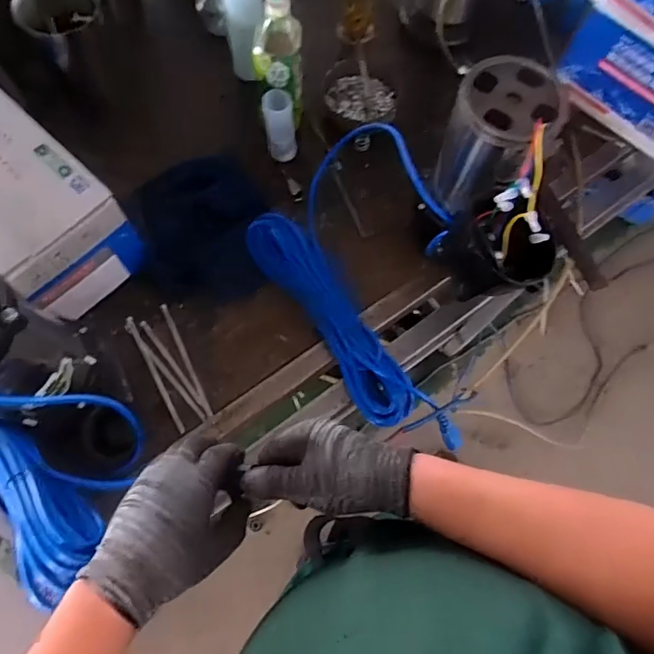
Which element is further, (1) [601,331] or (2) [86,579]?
(1) [601,331]

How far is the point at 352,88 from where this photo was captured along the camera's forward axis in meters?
0.893

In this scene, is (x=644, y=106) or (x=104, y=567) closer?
(x=104, y=567)

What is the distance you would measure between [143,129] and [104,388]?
50.9 cm

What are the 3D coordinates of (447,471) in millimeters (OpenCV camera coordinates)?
(97, 117, 396)

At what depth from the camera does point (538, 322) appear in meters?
1.667

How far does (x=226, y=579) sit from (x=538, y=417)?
42.85 inches

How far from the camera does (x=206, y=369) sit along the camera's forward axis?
0.724m

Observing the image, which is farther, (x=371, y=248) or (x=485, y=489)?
(x=371, y=248)

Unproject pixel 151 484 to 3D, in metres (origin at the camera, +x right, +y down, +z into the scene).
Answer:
(-0.151, 0.136, 0.422)

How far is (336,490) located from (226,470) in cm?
11.0

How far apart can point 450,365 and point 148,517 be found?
1.301 m

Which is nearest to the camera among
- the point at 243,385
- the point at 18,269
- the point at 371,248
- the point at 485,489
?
the point at 485,489

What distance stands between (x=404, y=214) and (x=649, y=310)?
4.457ft

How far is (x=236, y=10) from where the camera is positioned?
780 millimetres

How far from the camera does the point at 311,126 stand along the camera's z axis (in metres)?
0.868

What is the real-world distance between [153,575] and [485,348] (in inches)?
53.82

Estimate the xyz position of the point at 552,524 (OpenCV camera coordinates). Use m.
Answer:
(0.163, 0.143, 0.355)

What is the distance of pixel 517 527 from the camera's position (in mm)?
362

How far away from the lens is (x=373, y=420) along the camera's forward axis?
677 millimetres

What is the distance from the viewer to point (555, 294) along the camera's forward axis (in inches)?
64.07

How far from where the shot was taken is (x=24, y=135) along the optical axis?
24.69 inches

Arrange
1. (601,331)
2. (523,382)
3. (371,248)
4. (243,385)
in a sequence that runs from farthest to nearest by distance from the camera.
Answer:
(601,331), (523,382), (371,248), (243,385)
